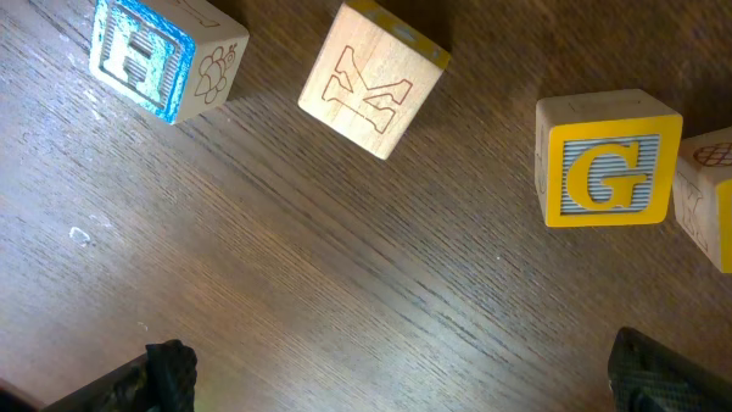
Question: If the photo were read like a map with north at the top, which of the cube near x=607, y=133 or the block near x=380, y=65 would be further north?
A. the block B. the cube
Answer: A

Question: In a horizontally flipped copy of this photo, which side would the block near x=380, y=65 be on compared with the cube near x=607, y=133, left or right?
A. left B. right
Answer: B

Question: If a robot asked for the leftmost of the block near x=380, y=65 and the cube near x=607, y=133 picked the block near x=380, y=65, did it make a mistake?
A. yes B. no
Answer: B

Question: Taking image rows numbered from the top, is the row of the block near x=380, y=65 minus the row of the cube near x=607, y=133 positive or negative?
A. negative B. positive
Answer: A

